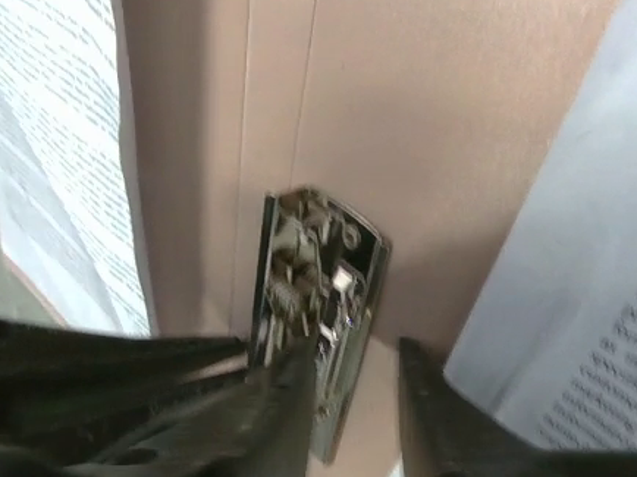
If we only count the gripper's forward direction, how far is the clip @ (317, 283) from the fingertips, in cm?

2.0 centimetres more.

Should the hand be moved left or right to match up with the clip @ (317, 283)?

I'd say left.

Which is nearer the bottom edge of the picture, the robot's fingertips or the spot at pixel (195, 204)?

The robot's fingertips are closer to the bottom edge than the spot at pixel (195, 204).

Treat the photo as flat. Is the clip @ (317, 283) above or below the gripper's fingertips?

The clip @ (317, 283) appears above the gripper's fingertips in the photo.

